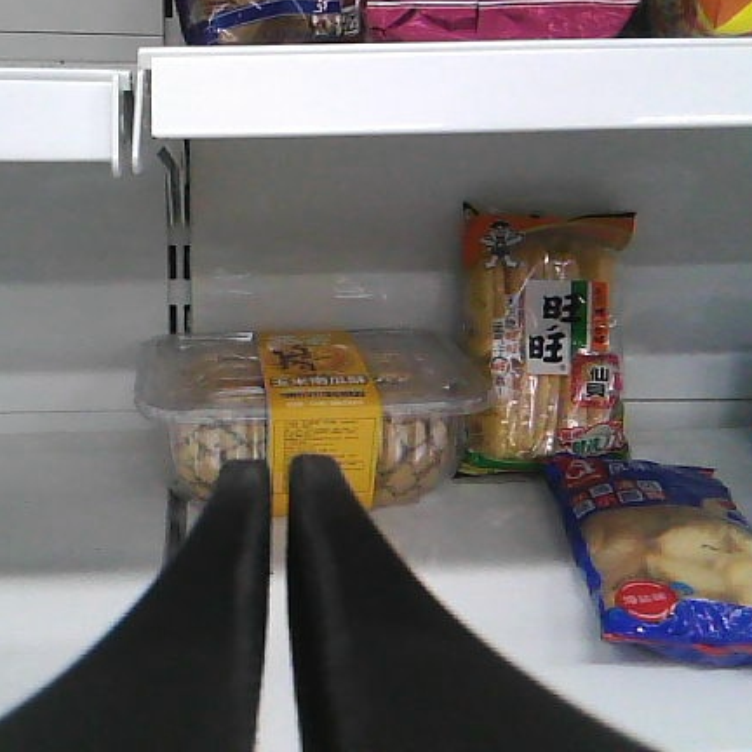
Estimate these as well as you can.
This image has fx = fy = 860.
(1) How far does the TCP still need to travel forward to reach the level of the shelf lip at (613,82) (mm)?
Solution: Approximately 205 millimeters
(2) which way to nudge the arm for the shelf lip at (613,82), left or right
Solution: Right
